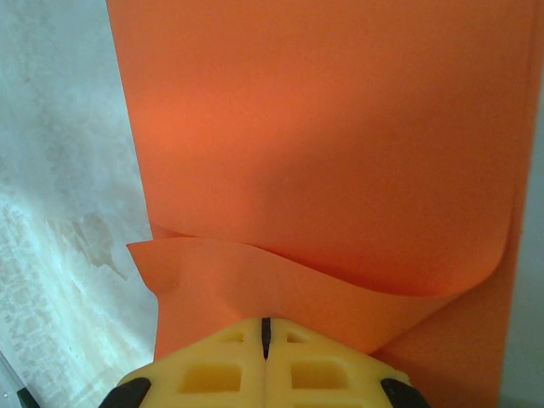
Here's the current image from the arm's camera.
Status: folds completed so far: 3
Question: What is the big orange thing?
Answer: A folded sheet, likely paper

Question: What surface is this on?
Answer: It is on a pale, whitish surface with a mottled, stone-like pattern.

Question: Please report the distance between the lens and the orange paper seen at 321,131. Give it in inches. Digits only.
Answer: 2.7

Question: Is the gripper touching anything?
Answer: The yellow gripper appears to be at the near edge of the orange sheet, but it's unclear whether it is gripping it.

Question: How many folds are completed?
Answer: The status says 3 folds are completed.

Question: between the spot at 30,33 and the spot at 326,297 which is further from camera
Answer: spot at 30,33

